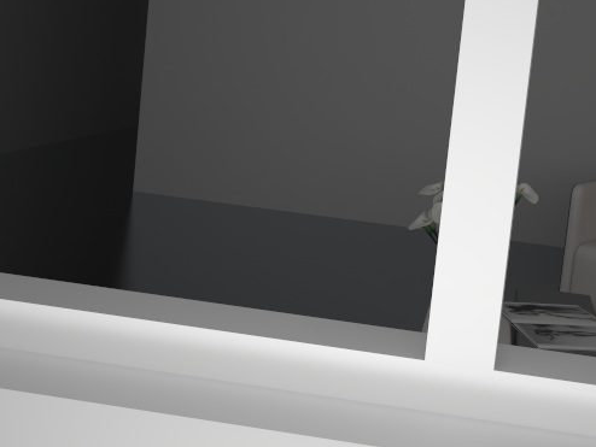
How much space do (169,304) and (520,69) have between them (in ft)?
1.77

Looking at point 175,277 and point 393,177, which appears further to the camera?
point 393,177

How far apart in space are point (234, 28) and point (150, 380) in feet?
19.5

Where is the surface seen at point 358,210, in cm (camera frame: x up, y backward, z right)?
(9, -706, 41)

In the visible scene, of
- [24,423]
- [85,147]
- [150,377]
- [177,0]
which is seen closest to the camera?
[150,377]

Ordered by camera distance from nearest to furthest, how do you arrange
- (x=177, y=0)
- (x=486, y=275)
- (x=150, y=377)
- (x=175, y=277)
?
(x=486, y=275)
(x=150, y=377)
(x=175, y=277)
(x=177, y=0)

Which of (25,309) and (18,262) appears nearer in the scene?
(25,309)

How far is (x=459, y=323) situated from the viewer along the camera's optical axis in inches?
47.9

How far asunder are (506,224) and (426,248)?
17.1ft

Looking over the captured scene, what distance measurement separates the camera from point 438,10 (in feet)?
22.0

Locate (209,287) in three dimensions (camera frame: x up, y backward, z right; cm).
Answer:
(-29, -509, -41)

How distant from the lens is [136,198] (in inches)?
282

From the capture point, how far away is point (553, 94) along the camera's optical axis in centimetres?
664

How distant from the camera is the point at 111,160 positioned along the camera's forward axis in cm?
865

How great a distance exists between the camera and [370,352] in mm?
1247

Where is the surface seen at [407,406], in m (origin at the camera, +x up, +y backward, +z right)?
(-0.21, -1.25, 0.13)

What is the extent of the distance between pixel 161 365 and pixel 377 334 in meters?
0.26

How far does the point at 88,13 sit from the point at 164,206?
333 centimetres

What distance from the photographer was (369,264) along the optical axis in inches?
230

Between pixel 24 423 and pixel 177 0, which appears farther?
pixel 177 0

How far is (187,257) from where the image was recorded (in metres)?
5.65

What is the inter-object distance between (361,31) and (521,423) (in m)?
5.83

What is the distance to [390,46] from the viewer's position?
6.83m
